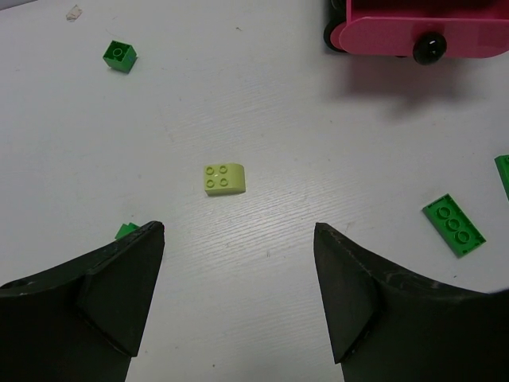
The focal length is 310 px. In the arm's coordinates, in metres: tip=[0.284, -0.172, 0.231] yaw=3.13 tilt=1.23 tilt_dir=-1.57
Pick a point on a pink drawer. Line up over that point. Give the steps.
Pink drawer: pixel (413, 33)
Spot straight below the gripper: (251, 273)
Gap right in the image ≈ 0.168 m
Gap up in the image ≈ 0.227 m
Image right, in the arm's axes = (cos(yaw), sin(yaw)) = (cos(3.13), sin(3.13)) = (-1.000, 0.012)
Image up, in the arm's axes = (-sin(yaw), cos(yaw)) = (-0.012, -1.000)
Move = gap right × image right + gap up × image up = 0.168 × (-1.000, 0.012) + 0.227 × (-0.012, -1.000) = (-0.171, -0.225) m
Goal = tip + move = (0.284, -0.172) + (-0.171, -0.225) = (0.113, -0.397) m
Distance to move = √((-0.171)² + (-0.225)²) = 0.283 m
Lined up before the move (within 0.02 m)? 0.283 ≥ 0.02, so no
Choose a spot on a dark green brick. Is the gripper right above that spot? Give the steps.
Dark green brick: pixel (503, 170)
Spot straight below the gripper: (251, 273)
Gap right in the image ≈ 0.295 m
Gap up in the image ≈ 0.114 m
Image right, in the arm's axes = (cos(yaw), sin(yaw)) = (cos(3.13), sin(3.13)) = (-1.000, 0.012)
Image up, in the arm's axes = (-sin(yaw), cos(yaw)) = (-0.012, -1.000)
Move = gap right × image right + gap up × image up = 0.295 × (-1.000, 0.012) + 0.114 × (-0.012, -1.000) = (-0.296, -0.110) m
Goal = tip + move = (0.284, -0.172) + (-0.296, -0.110) = (-0.012, -0.282) m
Distance to move = √((-0.296)² + (-0.110)²) = 0.316 m
Lined up (within 0.02 m)? 0.316 ≥ 0.02, so no
